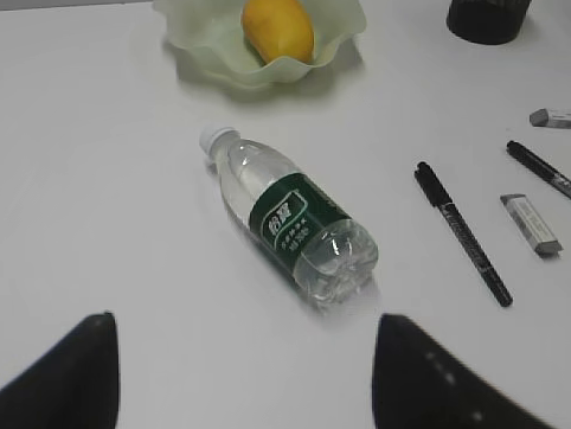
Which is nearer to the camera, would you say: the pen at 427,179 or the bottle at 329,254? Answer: The bottle.
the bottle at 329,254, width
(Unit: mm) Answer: 56 mm.
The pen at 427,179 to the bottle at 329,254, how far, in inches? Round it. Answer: 6 in.
